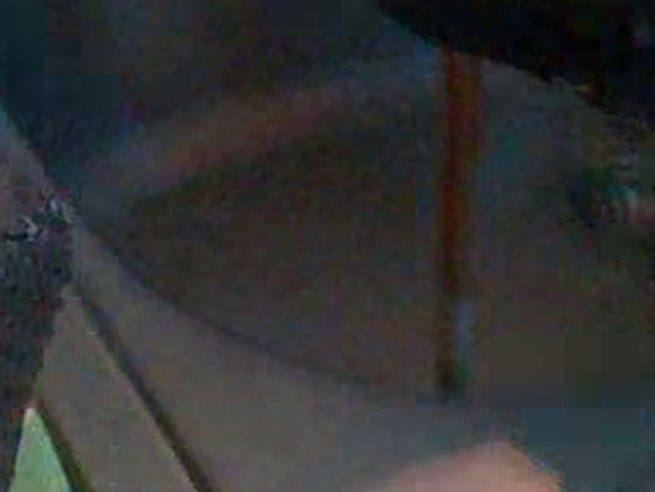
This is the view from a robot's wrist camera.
The range from the camera to point (351, 103) is 55 centimeters.
Measured from the camera, the closer of point (556, 453) and point (133, 80) is point (556, 453).
In camera coordinates, point (73, 42) has a depth of 43 centimeters.
Weighing point (163, 233) against point (421, 467) for camera distance, the nearer is point (421, 467).
distance from point (73, 42) to point (421, 467) is roughly 31 centimeters
Seen from the camera, point (180, 321) lies at a depth of 21 centimeters.
A straight line from point (351, 103) to point (180, 321) would be 36 centimeters long.
